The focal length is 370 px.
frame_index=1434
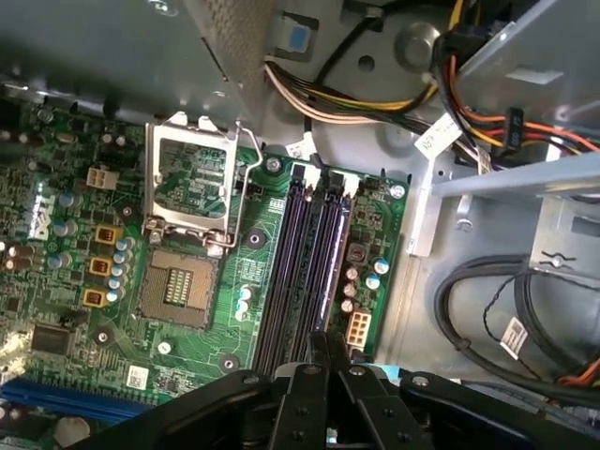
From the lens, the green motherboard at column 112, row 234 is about 0.21 m away.
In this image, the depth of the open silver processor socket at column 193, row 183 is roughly 0.21 m.
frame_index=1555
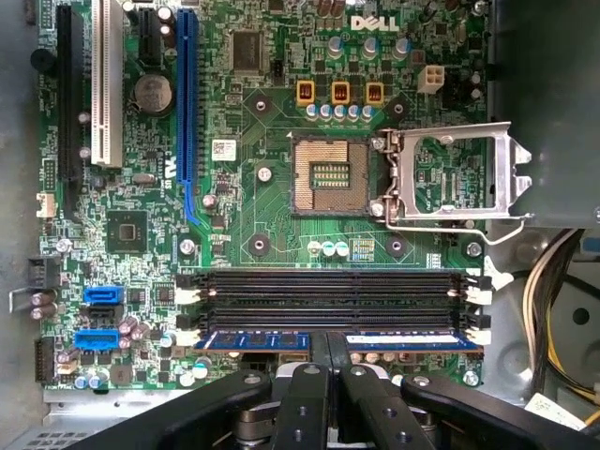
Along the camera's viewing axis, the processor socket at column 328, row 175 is 0.20 m out.
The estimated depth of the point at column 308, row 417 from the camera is 0.09 m.
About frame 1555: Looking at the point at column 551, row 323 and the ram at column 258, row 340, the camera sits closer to the ram at column 258, row 340.
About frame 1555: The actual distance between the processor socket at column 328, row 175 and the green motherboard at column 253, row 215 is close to 0.05 m.
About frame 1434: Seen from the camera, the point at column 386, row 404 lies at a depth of 0.09 m.
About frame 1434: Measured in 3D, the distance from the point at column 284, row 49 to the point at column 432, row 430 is 0.20 m.
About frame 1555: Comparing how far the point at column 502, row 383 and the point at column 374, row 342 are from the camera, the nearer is the point at column 374, row 342.
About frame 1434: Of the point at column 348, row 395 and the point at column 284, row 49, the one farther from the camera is the point at column 284, row 49.
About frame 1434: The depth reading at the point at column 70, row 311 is 0.21 m.
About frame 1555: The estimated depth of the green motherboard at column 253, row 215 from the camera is 0.20 m.
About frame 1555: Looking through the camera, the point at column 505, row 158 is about 0.18 m away.
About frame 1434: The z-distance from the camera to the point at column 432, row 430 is 0.10 m.
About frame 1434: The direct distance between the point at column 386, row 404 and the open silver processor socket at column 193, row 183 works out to 0.16 m.
